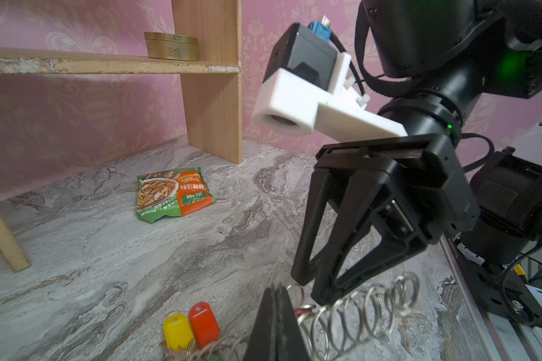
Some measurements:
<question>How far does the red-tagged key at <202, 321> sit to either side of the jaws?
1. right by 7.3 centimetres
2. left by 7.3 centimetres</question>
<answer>2</answer>
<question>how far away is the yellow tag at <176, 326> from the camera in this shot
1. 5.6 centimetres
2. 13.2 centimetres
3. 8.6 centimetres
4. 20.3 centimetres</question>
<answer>4</answer>
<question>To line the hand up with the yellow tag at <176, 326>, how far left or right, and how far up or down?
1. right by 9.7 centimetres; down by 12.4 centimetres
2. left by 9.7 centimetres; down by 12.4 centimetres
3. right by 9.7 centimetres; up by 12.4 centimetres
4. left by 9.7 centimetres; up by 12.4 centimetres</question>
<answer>2</answer>
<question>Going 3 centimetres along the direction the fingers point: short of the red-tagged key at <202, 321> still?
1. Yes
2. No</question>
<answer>1</answer>
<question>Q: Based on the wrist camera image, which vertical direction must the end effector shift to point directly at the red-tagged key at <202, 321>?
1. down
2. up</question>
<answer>1</answer>
